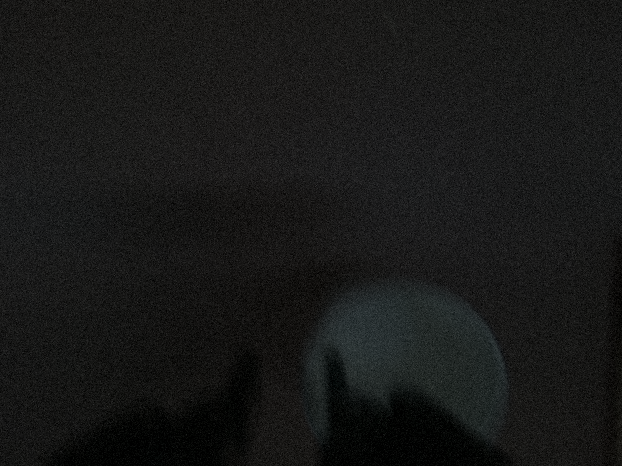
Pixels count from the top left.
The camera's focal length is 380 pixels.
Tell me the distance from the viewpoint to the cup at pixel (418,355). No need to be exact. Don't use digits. nineteen centimetres
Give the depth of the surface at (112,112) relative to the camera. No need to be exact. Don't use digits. twenty-one centimetres
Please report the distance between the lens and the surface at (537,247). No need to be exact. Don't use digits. twenty-one centimetres
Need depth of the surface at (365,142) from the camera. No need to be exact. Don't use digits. twenty-one centimetres
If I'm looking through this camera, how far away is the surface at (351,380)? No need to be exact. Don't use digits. twenty-one centimetres
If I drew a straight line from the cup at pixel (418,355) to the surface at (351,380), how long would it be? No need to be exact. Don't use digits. four centimetres
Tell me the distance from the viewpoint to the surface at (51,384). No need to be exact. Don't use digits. twenty-two centimetres
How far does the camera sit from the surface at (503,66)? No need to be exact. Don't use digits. twenty-one centimetres
